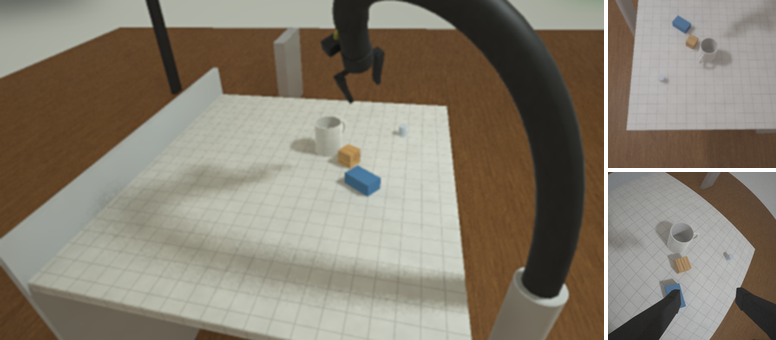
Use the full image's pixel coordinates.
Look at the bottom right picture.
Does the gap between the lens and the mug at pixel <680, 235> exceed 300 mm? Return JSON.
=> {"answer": true}
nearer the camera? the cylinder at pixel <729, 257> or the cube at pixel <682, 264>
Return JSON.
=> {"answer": "cube"}
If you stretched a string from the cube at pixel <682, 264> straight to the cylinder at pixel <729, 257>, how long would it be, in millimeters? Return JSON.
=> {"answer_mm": 231}
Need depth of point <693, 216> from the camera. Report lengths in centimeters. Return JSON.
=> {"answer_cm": 49.6}
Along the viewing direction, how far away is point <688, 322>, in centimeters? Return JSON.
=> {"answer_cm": 33.0}
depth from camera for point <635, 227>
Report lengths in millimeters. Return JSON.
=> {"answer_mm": 379}
